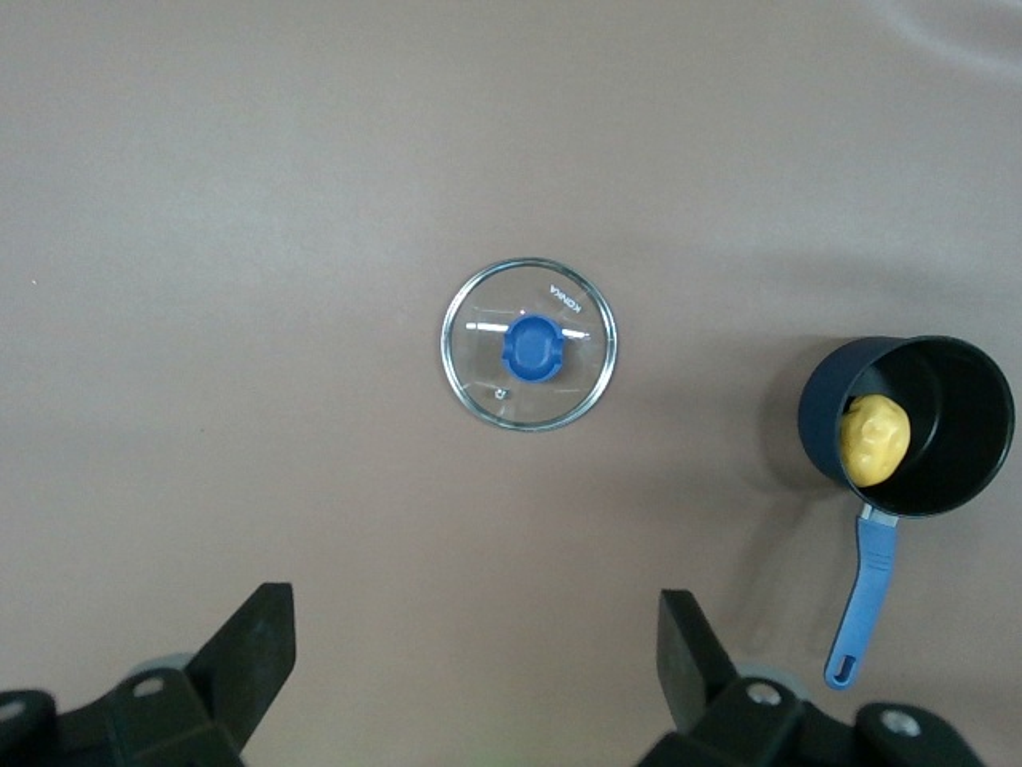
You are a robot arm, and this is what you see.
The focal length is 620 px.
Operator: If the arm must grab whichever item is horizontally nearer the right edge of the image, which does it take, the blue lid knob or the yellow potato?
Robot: the yellow potato
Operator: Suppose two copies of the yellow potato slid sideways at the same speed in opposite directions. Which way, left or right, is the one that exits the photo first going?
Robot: right
